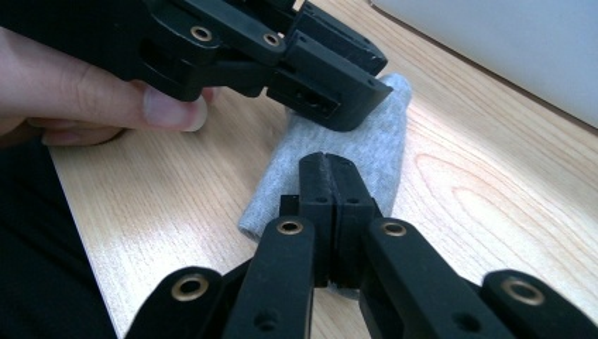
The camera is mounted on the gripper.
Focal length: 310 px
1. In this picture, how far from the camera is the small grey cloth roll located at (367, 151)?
It's roughly 9.8 centimetres from the lens.
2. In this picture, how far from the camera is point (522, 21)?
It's roughly 13.8 centimetres from the lens.
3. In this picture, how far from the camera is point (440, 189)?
It's roughly 13.2 centimetres from the lens.
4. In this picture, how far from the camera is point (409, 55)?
It's roughly 17.8 centimetres from the lens.
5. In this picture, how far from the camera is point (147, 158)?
It's roughly 14.7 centimetres from the lens.
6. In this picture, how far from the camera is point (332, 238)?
It's roughly 7.6 centimetres from the lens.
